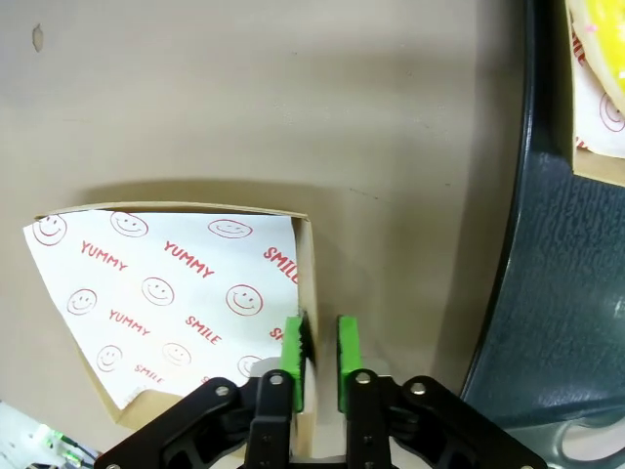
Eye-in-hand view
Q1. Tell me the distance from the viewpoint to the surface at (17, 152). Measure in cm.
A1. ~15.1 cm

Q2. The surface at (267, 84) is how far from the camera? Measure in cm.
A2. ~12.7 cm

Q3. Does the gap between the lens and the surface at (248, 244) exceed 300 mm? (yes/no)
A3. No

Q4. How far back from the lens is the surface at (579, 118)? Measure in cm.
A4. ~10.2 cm

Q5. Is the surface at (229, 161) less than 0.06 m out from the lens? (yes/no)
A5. No

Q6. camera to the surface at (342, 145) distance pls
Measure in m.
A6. ~0.133 m

